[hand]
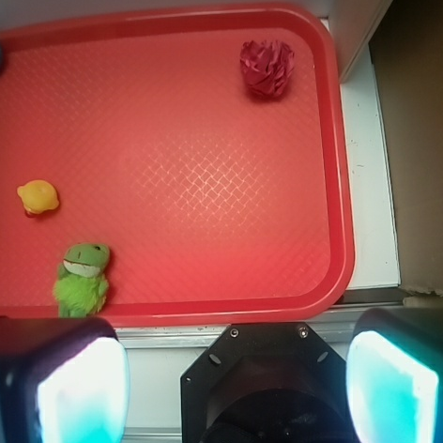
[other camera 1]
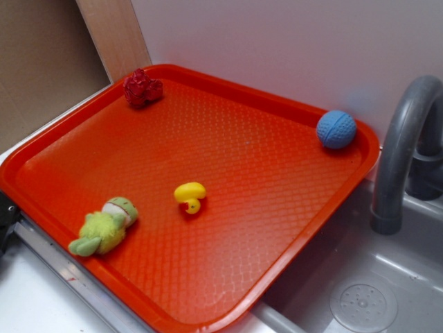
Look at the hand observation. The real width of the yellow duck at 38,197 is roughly 1.4 in.
